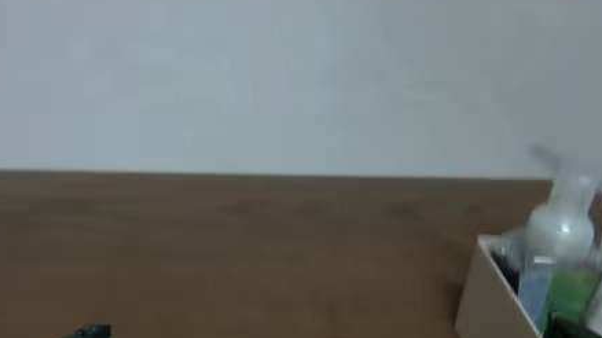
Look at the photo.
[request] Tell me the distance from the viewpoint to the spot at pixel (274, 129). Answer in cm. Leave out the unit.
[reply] 61.7
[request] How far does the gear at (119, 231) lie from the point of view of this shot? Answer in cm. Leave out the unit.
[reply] gear not visible
